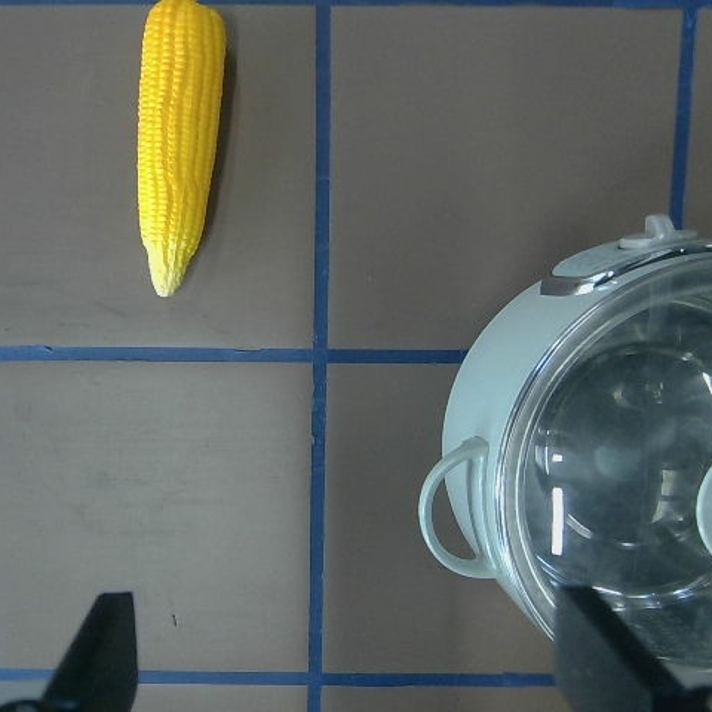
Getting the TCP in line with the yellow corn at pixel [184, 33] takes 74mm to the left and 226mm up.
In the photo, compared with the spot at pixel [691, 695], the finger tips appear higher.
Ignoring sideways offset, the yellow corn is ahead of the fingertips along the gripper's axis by 279mm.
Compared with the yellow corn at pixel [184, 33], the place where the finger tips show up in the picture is lower.
